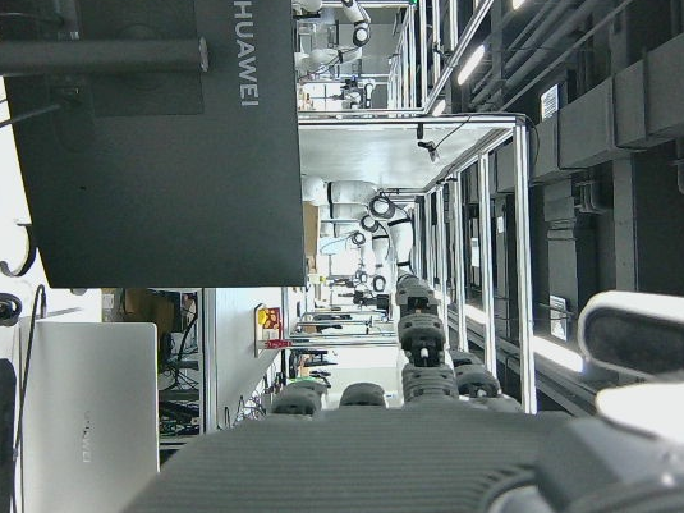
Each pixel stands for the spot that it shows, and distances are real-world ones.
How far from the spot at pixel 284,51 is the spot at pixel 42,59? 23.5 cm
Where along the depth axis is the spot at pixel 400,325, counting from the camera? 21.8 cm
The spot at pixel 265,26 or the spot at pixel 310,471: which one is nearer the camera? the spot at pixel 310,471
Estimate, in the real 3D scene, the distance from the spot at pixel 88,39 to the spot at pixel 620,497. 63.8 cm
